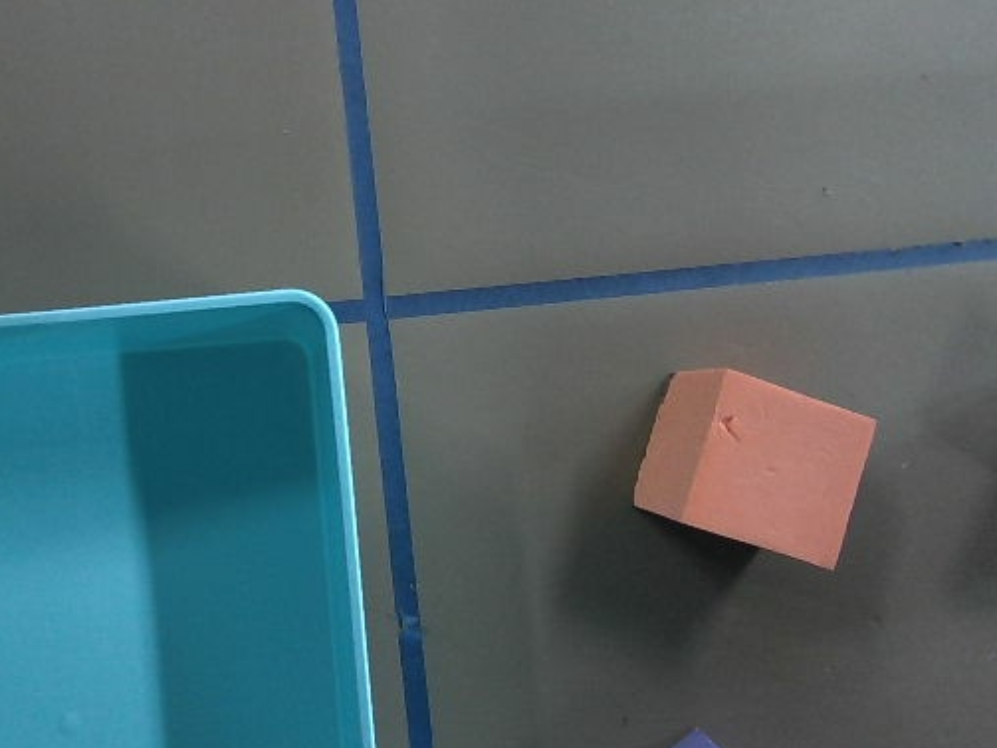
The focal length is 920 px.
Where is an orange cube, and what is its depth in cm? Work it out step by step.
Location: (754, 461)
Opposite edges: (652, 429), (855, 492)
Apparent size = sqrt((855 - 652)^2 + (492 - 429)^2) = 213 px
Actual size: about 8.1 cm
Depth = focal length * actual size / apparent size = 920 * 8.1 / 213 = 35.0 cm
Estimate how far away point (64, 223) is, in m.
0.386
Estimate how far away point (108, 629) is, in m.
0.380
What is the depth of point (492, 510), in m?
0.397
